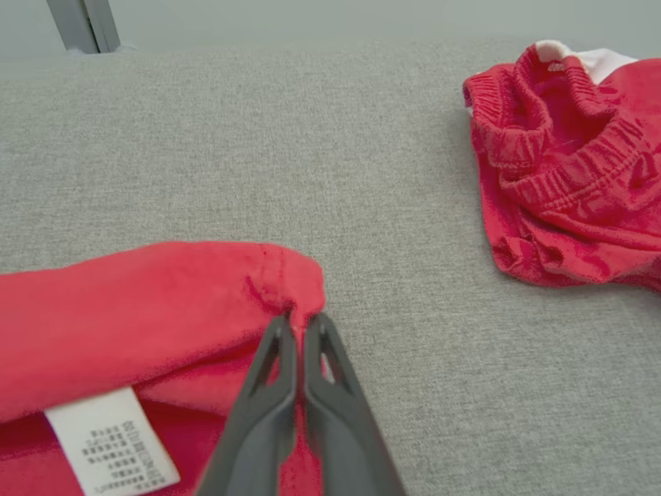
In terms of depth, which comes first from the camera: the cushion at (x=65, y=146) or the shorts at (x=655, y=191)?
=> The shorts.
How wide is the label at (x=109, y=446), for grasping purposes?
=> 0.023 m.
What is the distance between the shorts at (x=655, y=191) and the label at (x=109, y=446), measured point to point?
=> 0.217 m.
